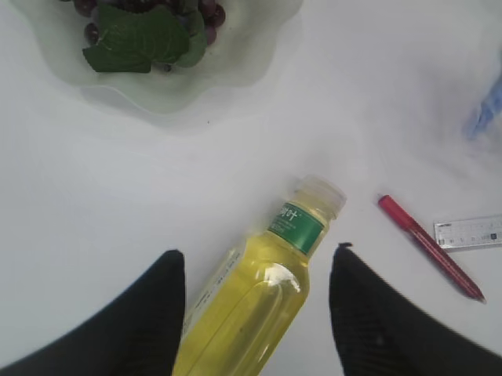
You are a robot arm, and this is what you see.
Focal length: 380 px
fingertip distance (the yellow bottle located at x=251, y=298) ... 0.169 metres.
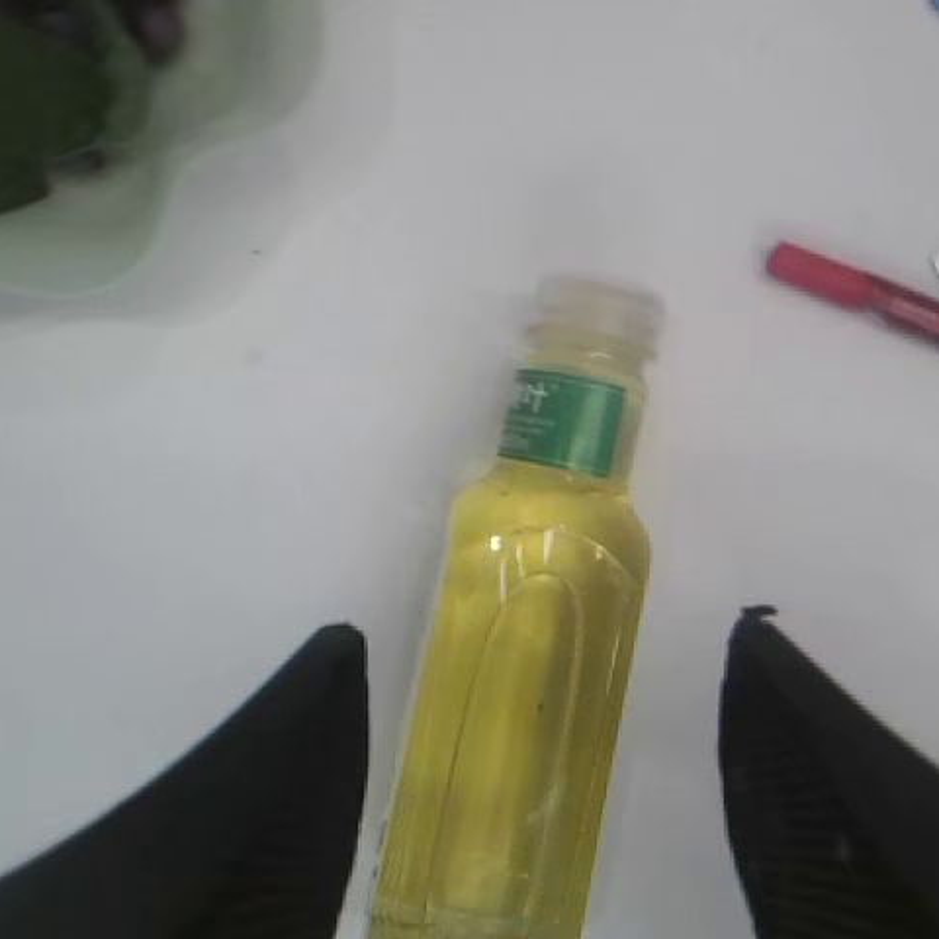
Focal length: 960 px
fingertip distance (the bottle) ... 0.151 metres.
